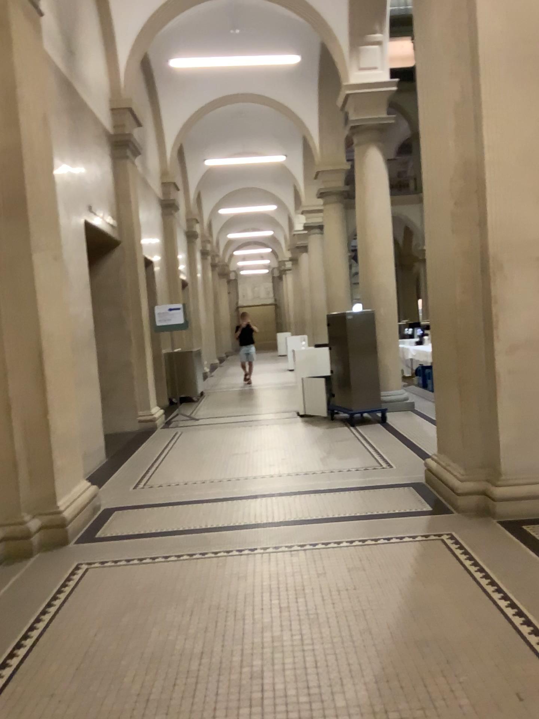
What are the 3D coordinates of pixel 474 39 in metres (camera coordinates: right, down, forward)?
(1.36, -2.13, 3.97)

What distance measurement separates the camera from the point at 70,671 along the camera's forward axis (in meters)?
2.52

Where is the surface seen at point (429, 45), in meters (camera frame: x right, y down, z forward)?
(1.10, -2.17, 4.12)

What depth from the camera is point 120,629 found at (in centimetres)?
285

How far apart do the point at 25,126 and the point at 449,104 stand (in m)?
2.96

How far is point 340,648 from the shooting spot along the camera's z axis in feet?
8.34

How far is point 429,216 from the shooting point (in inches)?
168

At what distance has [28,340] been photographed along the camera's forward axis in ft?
13.5

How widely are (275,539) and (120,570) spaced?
0.98 m

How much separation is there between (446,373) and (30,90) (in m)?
3.71

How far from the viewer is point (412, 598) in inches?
115

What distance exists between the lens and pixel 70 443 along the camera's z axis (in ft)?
14.9

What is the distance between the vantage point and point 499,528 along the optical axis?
3.75 metres

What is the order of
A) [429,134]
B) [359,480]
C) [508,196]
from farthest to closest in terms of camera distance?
1. [359,480]
2. [429,134]
3. [508,196]

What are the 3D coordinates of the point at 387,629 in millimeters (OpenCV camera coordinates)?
(524, 1218, 2662)

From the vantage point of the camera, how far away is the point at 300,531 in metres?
3.97

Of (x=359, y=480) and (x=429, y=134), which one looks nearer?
(x=429, y=134)

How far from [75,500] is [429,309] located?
3.04 metres

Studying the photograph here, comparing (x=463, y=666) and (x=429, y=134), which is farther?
(x=429, y=134)

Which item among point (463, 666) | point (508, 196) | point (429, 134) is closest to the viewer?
point (463, 666)

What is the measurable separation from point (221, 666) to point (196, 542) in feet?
4.81

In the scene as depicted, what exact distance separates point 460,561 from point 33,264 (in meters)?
3.38
